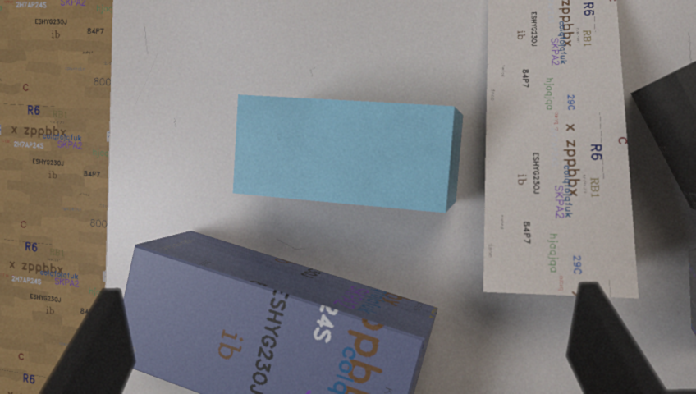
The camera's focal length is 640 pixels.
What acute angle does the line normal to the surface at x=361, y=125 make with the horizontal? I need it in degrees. ~90 deg
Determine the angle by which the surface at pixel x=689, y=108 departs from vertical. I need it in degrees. ~1 deg
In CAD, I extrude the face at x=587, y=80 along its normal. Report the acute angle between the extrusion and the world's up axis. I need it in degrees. ~26 deg
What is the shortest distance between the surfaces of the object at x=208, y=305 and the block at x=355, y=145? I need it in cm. ~3.1 cm
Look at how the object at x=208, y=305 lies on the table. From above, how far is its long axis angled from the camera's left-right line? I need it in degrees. ~15 deg
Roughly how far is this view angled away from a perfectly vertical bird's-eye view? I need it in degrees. ~14 deg
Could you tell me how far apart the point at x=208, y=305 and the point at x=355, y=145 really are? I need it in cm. ~8.3 cm
